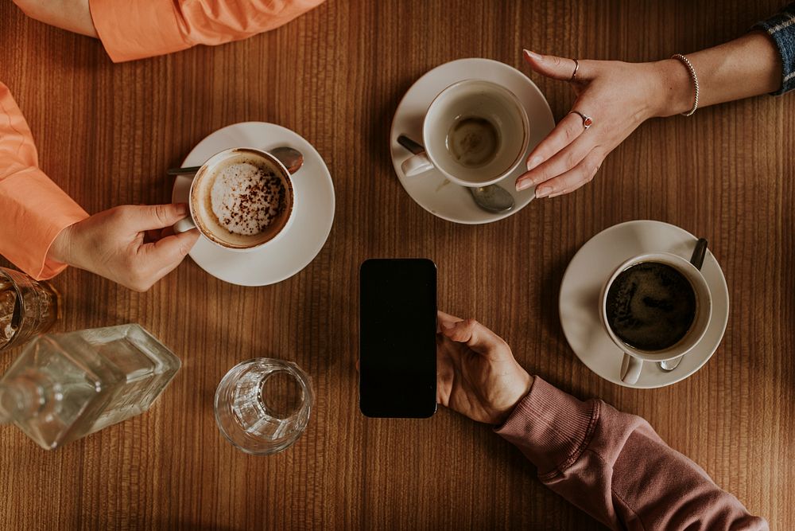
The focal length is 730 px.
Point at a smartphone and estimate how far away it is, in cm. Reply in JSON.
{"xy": [398, 337], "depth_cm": 62.6}
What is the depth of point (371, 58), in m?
0.70
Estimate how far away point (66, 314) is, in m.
0.71
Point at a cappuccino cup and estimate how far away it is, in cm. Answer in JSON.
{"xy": [655, 310], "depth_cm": 65.5}
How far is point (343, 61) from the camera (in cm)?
70.0
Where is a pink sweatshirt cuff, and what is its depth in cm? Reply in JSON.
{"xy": [550, 427], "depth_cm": 66.6}
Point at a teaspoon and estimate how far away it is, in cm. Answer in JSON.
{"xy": [277, 152], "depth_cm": 67.5}
